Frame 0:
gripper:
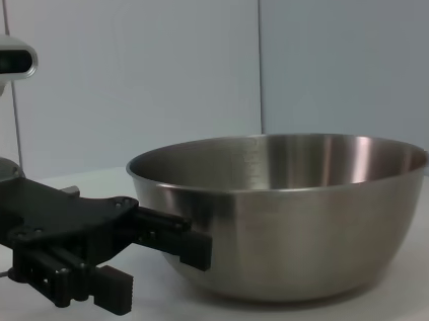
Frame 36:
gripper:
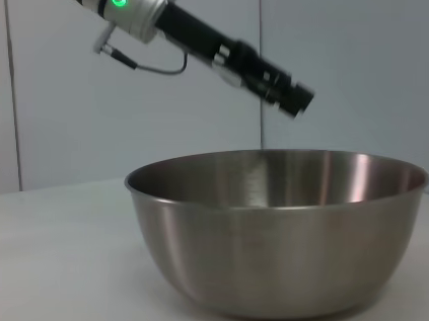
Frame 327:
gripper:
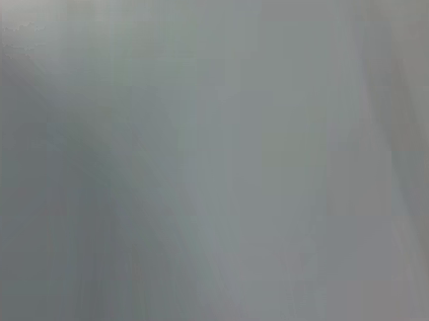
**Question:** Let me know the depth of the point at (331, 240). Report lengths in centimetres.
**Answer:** About 48.4 centimetres from the camera.

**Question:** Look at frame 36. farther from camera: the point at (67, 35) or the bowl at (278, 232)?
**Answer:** The point at (67, 35) is the farther one.

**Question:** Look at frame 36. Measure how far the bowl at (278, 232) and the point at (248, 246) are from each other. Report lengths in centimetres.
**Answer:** That's roughly 2.1 centimetres.

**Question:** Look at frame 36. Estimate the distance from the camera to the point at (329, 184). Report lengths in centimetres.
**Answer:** About 53.1 centimetres.

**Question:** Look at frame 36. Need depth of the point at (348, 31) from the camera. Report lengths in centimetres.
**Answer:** Maybe 82.6 centimetres.

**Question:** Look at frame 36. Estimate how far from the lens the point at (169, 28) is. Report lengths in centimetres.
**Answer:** 51.3 centimetres, roughly.

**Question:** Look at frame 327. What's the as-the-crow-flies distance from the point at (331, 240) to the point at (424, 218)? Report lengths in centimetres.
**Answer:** approx 7.1 centimetres

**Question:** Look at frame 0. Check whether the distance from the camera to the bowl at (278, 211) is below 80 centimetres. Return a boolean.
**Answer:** true

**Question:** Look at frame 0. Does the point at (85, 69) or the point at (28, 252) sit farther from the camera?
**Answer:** I'd go with the point at (85, 69).

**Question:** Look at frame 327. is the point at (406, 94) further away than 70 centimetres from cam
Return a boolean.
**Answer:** false

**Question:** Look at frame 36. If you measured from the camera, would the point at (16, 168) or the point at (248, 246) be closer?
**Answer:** The point at (248, 246) is closer to the camera.

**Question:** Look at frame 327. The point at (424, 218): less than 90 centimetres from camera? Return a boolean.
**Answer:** true

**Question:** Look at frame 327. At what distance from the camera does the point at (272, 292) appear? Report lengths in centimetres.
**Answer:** Looks like 50.3 centimetres.

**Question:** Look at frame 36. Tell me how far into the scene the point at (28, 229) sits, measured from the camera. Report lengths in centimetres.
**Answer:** Estimated at 66.7 centimetres.

